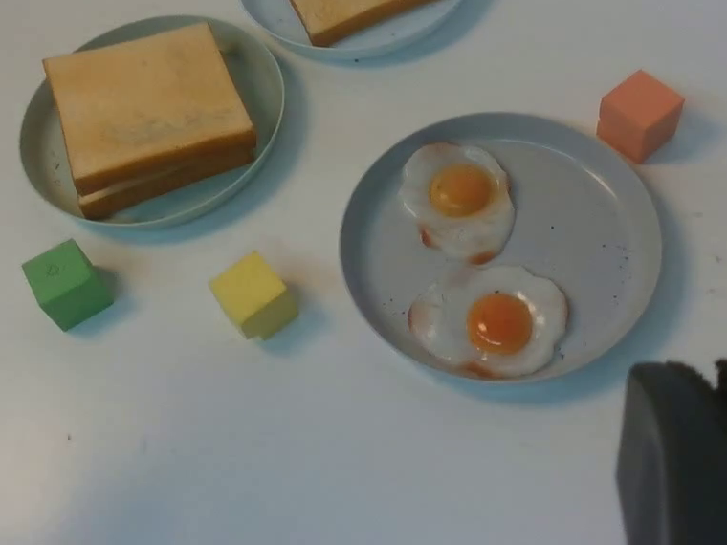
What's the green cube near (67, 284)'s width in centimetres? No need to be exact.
Maybe 4 cm.
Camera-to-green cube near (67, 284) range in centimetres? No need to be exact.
Estimated at 52 cm.
